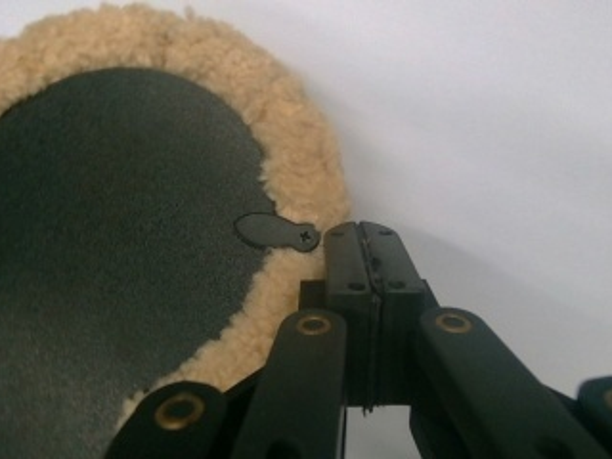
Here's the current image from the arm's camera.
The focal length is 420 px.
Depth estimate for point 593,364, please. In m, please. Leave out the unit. 0.12
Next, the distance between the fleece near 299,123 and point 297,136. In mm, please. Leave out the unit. 4
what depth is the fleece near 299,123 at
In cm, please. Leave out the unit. 12
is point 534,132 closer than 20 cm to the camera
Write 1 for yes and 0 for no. 1
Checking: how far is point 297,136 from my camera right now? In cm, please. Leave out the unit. 12
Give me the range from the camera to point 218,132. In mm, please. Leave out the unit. 124
